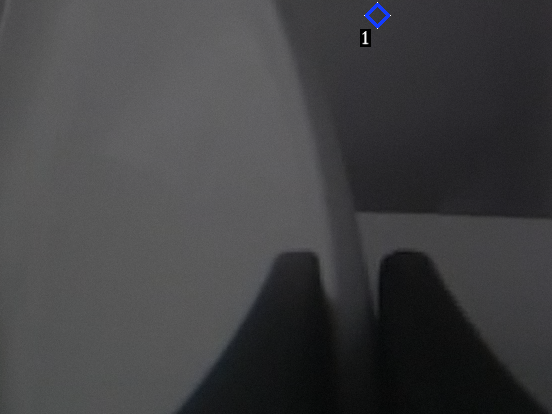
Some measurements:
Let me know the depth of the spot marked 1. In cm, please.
46.3 centimeters
